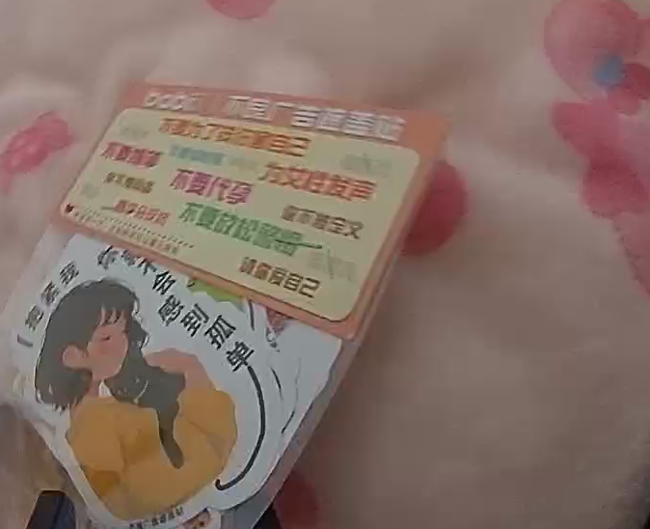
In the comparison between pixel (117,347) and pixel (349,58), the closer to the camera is pixel (117,347).
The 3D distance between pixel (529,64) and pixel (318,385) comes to 10 cm.
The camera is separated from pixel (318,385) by 11 cm.
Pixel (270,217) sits 13 cm from the camera.
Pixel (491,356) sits 13 cm from the camera.
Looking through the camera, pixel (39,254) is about 16 cm away.
